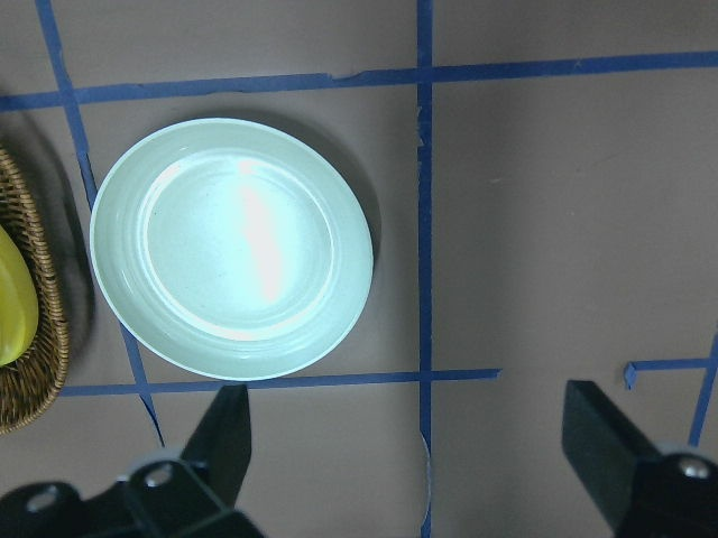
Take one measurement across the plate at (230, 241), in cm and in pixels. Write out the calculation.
Actual size ≈ 19.6 cm
Opposite edges: (91, 248), (371, 248)
Size in the image = 371 - 91 = 280 px
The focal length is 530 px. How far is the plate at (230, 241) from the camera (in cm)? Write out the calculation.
Distance = focal length × actual size / size in the image = 530 × 19.6 / 280 = 37.1 cm
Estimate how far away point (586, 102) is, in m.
0.35
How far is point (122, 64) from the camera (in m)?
0.34
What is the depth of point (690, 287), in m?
0.41
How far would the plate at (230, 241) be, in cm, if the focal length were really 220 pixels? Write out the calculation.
Distance = focal length × actual size / size in the image = 220 × 19.6 / 280 = 15.4 cm
